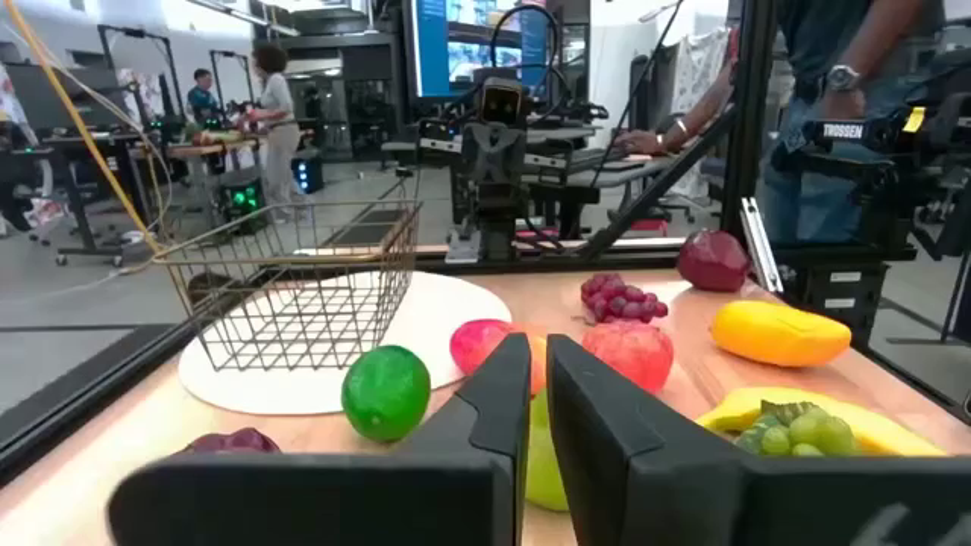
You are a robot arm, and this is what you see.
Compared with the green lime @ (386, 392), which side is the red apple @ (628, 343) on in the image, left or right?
Right.
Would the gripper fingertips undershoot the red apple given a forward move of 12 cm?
Yes.
